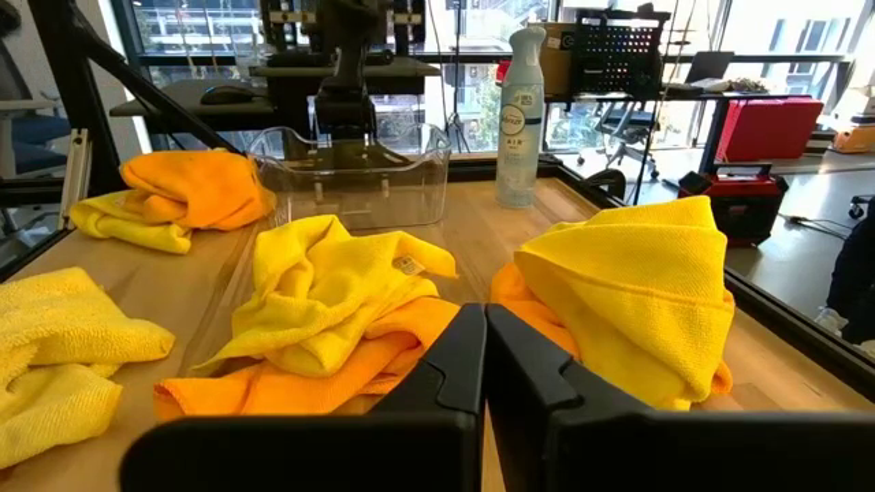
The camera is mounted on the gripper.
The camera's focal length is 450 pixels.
If the image is split into two equal columns numbered 0 and 1 from the left, which holds the cloth at (x=69, y=330), column 1 or column 0?
Answer: Column 0
Suppose the cloth at (x=69, y=330) gets flicked horizontally so it crosses the whole picture before leaving. Does it go left or right?
Answer: Right
